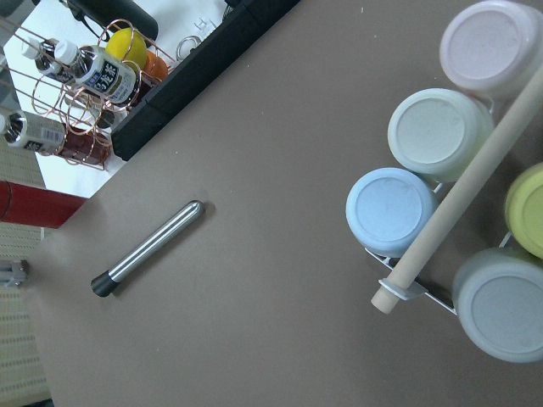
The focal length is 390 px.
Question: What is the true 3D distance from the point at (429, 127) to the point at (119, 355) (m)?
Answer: 0.510 meters

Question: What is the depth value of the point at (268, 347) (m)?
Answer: 0.459 meters

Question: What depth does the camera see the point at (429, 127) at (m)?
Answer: 0.265 meters

